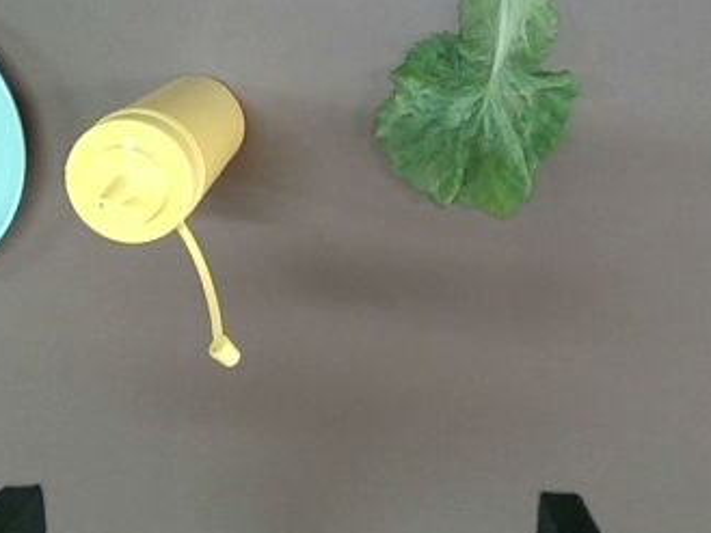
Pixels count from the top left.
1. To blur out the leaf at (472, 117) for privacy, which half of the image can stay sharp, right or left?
Left
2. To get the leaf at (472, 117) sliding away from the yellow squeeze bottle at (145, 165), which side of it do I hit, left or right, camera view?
Left
